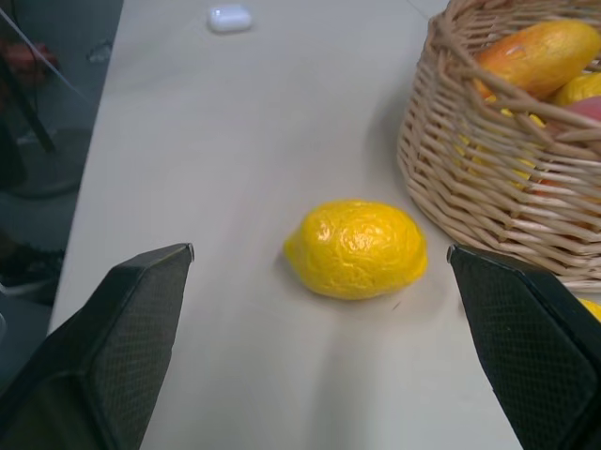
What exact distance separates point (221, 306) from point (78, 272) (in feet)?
0.299

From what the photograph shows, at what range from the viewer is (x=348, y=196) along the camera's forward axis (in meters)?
0.261

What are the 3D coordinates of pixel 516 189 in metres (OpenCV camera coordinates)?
(0.114, -0.017, 0.192)

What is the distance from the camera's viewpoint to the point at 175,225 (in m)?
0.245

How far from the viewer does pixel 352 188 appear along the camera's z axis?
0.872ft

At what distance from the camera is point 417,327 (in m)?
0.199

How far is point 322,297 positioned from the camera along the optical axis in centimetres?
21.1

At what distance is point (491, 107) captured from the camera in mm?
179

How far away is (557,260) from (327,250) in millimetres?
132

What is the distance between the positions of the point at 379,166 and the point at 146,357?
24.1 centimetres

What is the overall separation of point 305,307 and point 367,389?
0.053 m

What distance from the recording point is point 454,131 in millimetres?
207

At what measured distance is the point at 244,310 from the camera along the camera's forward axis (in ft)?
0.671

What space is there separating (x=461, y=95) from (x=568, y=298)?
15.4 centimetres

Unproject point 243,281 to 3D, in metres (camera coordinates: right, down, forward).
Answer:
(-0.030, 0.034, 0.216)

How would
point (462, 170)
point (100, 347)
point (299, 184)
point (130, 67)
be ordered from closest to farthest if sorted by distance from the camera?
1. point (100, 347)
2. point (462, 170)
3. point (299, 184)
4. point (130, 67)

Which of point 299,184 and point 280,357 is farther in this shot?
point 299,184

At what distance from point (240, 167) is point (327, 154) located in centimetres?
6.8

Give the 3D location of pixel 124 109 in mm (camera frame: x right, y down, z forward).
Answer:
(-154, -103, 332)

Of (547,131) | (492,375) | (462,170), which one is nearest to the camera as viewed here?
(492,375)

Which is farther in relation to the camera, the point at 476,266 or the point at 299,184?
the point at 299,184

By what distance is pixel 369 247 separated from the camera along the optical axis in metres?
0.182

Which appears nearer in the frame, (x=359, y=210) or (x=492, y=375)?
(x=492, y=375)
